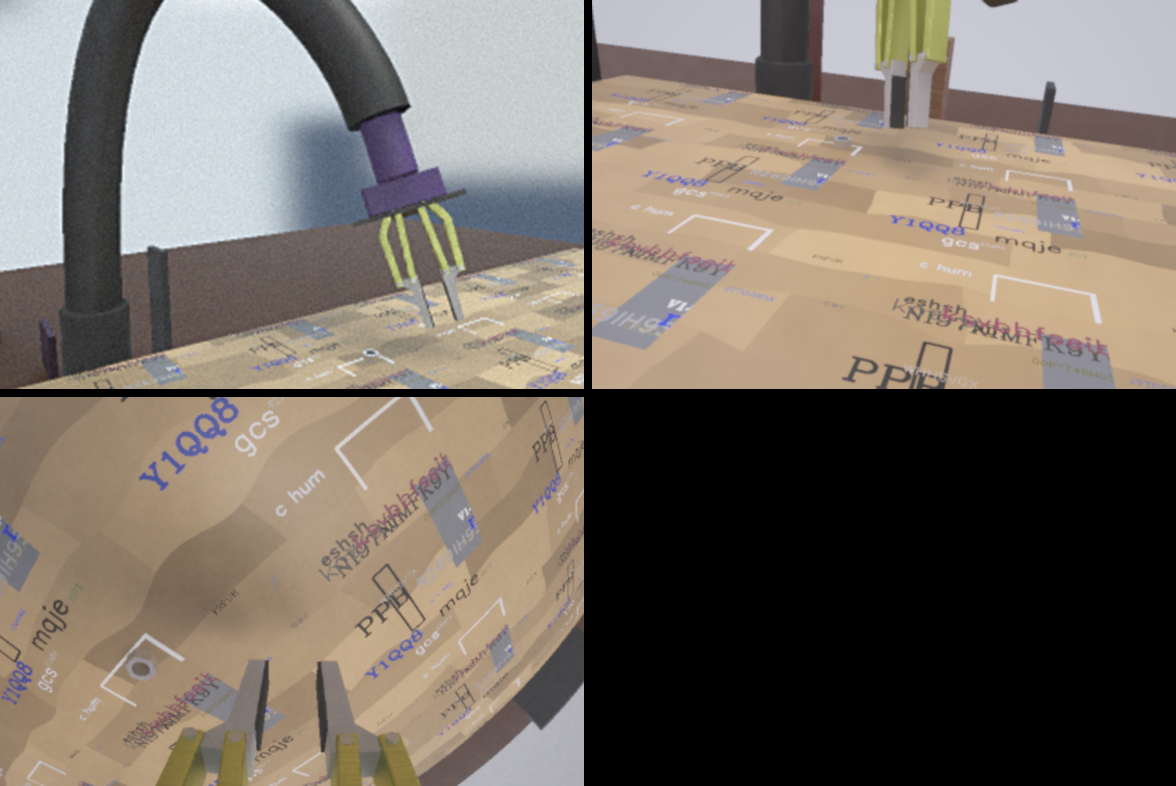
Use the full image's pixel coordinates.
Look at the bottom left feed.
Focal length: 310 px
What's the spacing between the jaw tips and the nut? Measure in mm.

The gap from the gripper tips to the nut is around 89 mm.

